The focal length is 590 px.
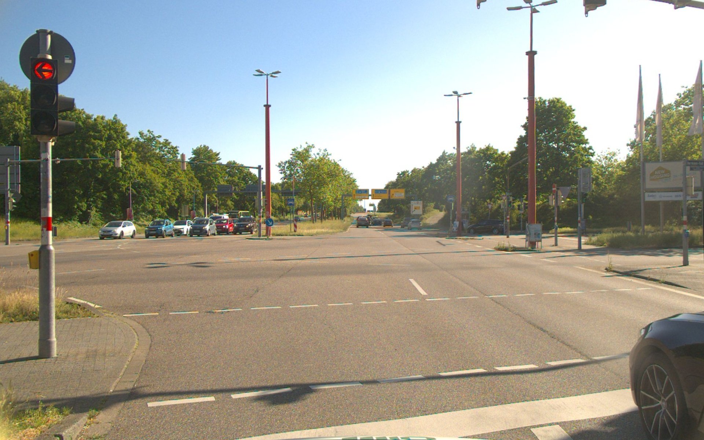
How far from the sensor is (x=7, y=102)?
76.5 meters

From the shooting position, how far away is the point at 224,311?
10.1 metres

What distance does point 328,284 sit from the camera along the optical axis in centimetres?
1386

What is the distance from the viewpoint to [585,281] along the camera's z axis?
49.5 ft

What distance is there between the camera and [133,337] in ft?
25.9

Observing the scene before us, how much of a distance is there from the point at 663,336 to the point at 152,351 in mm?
5473

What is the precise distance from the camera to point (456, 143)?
55.1 m

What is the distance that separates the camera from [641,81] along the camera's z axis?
3514 cm

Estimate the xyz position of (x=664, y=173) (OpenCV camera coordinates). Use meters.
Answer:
(17.98, -2.42, 34.75)

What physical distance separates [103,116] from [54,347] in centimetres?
6509

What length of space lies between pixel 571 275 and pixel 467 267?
365cm

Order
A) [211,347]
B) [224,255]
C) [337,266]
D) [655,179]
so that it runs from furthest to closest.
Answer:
1. [655,179]
2. [224,255]
3. [337,266]
4. [211,347]

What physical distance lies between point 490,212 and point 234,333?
72861 millimetres

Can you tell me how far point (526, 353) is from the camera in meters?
7.02

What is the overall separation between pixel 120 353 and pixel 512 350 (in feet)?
15.5

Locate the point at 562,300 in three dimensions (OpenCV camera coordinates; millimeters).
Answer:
(4045, 1576, 11709)

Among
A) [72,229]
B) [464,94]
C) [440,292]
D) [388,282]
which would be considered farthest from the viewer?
[72,229]

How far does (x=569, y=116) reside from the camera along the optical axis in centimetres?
6381

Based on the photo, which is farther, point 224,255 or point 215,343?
point 224,255

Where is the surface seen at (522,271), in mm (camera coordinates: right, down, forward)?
(4867, 1563, 17520)

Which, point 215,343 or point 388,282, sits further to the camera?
point 388,282

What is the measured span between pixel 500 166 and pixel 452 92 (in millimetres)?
20881
